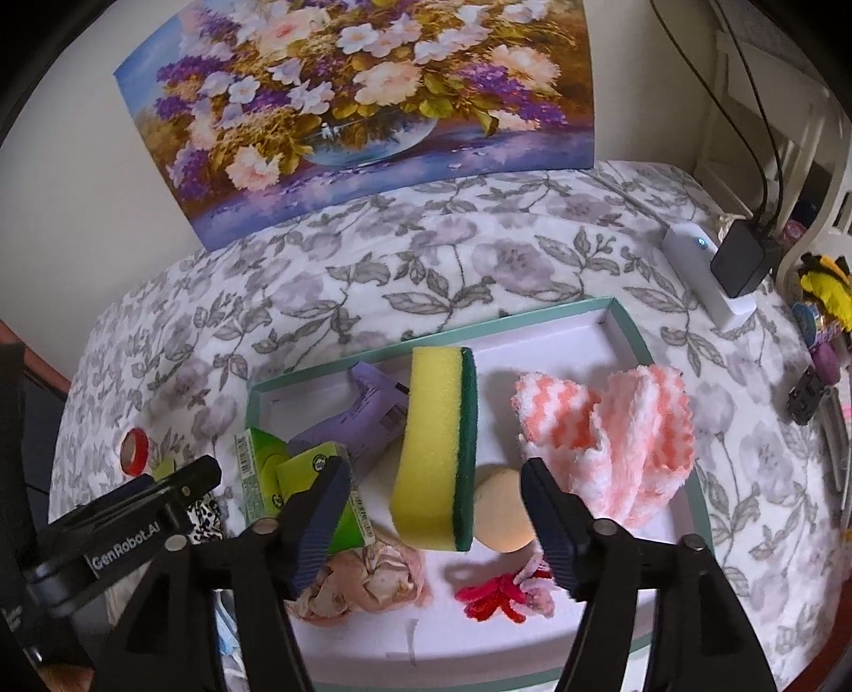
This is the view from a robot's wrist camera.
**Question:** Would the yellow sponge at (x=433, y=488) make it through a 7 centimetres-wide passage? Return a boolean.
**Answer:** true

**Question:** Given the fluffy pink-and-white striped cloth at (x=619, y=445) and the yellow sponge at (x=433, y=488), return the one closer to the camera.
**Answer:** the yellow sponge

